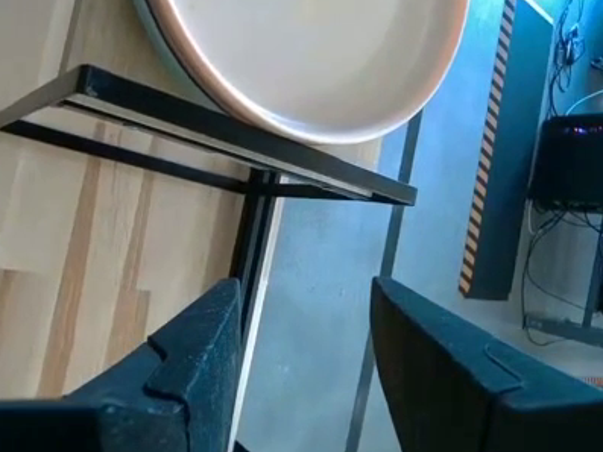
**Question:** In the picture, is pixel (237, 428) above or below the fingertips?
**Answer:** Below

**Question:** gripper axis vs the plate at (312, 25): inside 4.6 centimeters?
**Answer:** Nope

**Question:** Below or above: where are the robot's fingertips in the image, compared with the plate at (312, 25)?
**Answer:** Below

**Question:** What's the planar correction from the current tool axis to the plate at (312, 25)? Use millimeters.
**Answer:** right: 11, up: 58

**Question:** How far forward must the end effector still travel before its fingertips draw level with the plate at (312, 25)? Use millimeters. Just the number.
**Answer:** 165

